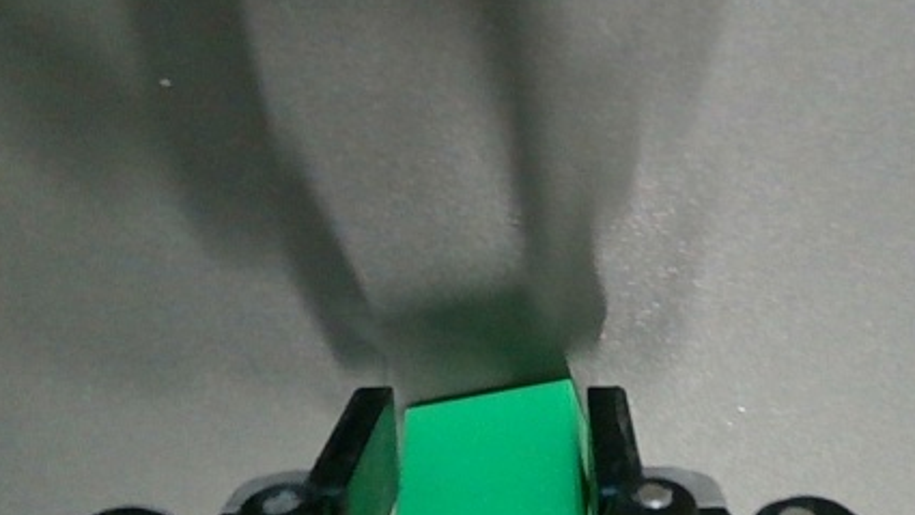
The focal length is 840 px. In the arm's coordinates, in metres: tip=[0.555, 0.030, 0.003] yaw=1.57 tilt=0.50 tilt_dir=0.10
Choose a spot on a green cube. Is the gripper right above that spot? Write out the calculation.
Green cube: pixel (489, 513)
Going straight down, the gripper lands at: (492, 471)
Offset right in the picture ≈ 0.000 m
Offset up in the picture ≈ 0.016 m (measured parallel to the ground, though from here the point appears below the landing spot)
Picture right, in the arm's axes = (cos(yaw), sin(yaw)) = (cos(1.57), sin(1.57)) = (0.001, 1.000)
Picture up, in the arm's axes = (-sin(yaw), cos(yaw)) = (-1.000, 0.001)
Move = offset right · picture right + offset up · picture up = 0.000 · (0.001, 1.000) + 0.016 · (-1.000, 0.001) = (-0.016, 0.000) m
Goal = tip + move = (0.555, 0.030) + (-0.016, 0.000) = (0.539, 0.030) m
Length of the move = √((-0.016)² + 0.000²) = 0.016 m
Lined up (within 0.02 m)? 0.016 < 0.02, so yes
